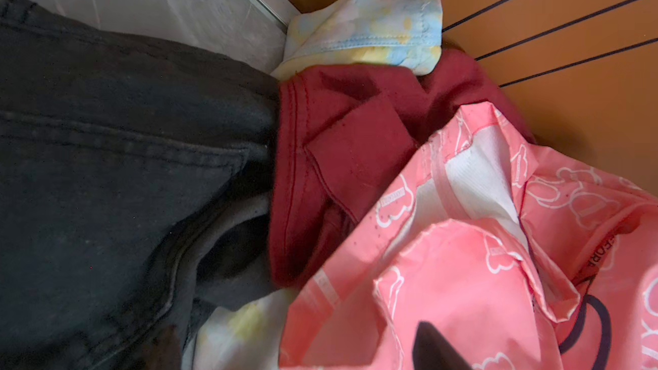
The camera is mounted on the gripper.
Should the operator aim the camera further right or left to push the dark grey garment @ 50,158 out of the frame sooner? right
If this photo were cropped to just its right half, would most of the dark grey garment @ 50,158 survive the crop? no
